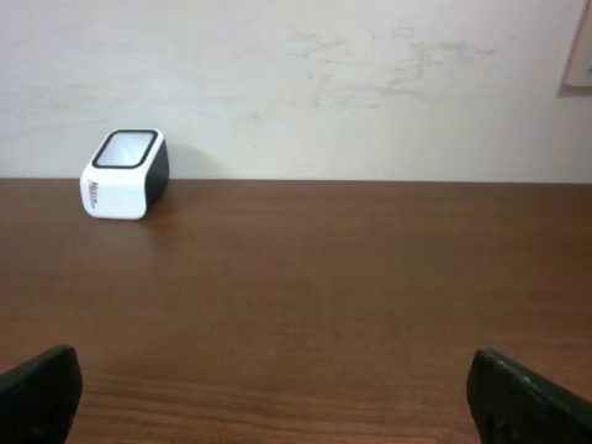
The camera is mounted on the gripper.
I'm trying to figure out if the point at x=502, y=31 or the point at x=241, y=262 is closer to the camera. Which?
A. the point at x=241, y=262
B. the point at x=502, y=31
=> A
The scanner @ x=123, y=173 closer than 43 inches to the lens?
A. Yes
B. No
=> A
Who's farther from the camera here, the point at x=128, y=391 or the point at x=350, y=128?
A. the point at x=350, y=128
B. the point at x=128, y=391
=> A
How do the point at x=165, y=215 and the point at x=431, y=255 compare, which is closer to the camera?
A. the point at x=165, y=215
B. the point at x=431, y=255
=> B
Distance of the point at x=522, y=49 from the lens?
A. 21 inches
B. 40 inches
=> A
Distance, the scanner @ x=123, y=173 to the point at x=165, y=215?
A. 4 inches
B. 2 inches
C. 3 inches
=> C
